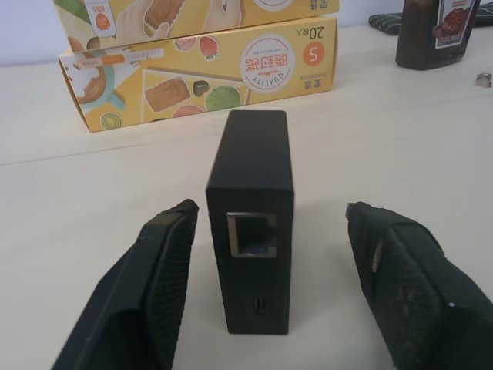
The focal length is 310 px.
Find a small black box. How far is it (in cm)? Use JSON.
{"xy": [250, 190], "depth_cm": 7.5}
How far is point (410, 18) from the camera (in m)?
0.28
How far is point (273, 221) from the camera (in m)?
0.08
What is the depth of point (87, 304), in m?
0.06
